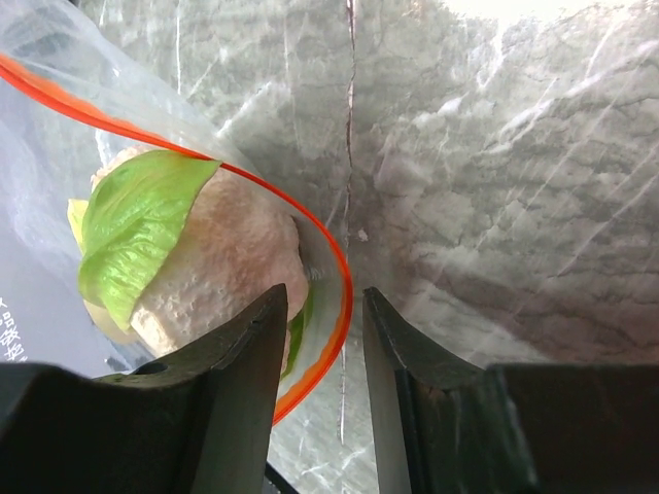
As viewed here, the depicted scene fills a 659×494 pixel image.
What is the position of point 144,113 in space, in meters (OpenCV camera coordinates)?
(-0.132, -0.090, 0.276)

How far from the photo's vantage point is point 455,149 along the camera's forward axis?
0.431ft

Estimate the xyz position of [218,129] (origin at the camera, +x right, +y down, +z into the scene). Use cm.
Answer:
(-6.5, -6.3, 22.0)

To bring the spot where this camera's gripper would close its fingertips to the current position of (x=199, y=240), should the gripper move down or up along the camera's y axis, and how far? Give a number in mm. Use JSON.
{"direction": "up", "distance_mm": 20}

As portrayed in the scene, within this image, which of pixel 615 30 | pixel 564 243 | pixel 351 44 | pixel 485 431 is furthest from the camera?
pixel 351 44

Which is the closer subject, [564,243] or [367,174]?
[564,243]

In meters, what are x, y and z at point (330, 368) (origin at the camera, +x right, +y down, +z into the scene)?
(-0.004, 0.070, 0.228)

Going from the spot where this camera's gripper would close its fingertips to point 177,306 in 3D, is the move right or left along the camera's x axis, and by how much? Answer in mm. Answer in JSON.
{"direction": "left", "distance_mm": 45}

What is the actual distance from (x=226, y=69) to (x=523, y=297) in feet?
0.55

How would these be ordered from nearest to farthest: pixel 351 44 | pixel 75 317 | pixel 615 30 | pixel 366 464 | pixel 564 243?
1. pixel 615 30
2. pixel 564 243
3. pixel 351 44
4. pixel 366 464
5. pixel 75 317

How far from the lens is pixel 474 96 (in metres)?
0.12

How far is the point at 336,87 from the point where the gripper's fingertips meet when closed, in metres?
0.08

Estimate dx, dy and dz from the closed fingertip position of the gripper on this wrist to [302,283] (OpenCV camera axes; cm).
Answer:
(-1.0, -0.2, 2.6)

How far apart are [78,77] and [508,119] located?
349mm

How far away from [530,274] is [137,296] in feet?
0.40

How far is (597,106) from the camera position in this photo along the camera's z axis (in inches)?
3.98

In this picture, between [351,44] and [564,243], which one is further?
[351,44]

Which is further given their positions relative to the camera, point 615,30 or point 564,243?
point 564,243

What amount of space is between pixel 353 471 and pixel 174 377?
224 mm

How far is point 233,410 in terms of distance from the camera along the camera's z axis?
80mm

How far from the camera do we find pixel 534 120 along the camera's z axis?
0.11 m

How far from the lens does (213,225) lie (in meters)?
0.14

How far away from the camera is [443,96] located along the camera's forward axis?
12.8 centimetres

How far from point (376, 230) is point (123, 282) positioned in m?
0.10

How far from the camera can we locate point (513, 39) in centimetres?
10.9

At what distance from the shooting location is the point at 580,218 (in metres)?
0.11

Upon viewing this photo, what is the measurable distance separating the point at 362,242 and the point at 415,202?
35 millimetres
